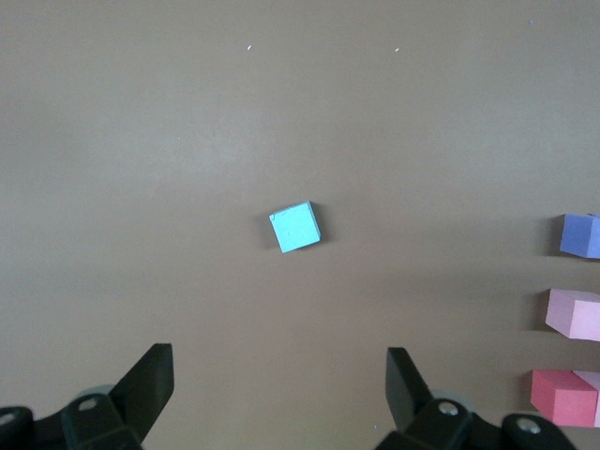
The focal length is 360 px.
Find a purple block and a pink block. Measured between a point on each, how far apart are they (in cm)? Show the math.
Purple block: pixel (579, 241), depth ~ 52.9 cm
Pink block: pixel (563, 397), depth ~ 54.4 cm
Difference in the image plane ~ 23.7 cm
Depth difference = 54.4 - 52.9 = 1.5 cm
Total distance = sqrt(difference in the image plane**2 + depth difference**2) = sqrt(23.7**2 + 1.5**2) = 23.7 cm
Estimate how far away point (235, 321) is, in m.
0.623
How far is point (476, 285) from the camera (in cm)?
58.9
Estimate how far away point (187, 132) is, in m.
0.586
